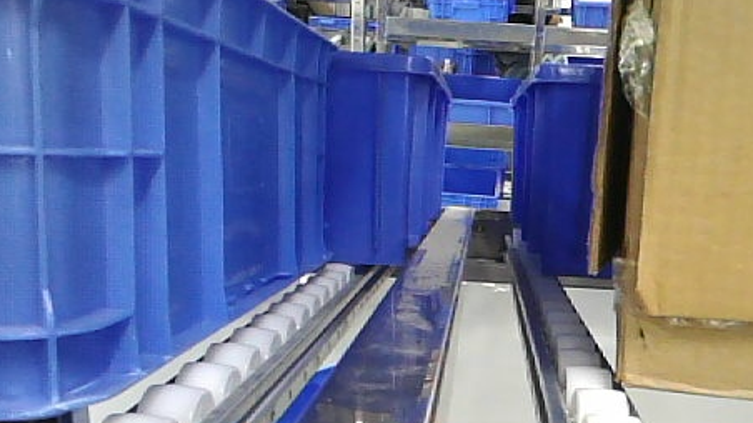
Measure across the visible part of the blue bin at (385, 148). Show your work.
Actual size: about 16.7 cm
Edges: (380, 263), (390, 55)
Size in pixels = sqrt((390 - 380)^2 + (263 - 55)^2) = 208 px
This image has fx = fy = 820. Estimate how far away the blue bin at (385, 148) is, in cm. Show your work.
Depth = focal length * actual size / size in pixels = 820 * 16.7 / 208 = 65.8 cm
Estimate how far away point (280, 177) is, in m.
0.520
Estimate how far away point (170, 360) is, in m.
0.338
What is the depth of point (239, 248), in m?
0.445
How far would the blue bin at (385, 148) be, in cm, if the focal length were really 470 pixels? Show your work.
Depth = focal length * actual size / size in pixels = 470 * 16.7 / 208 = 37.7 cm
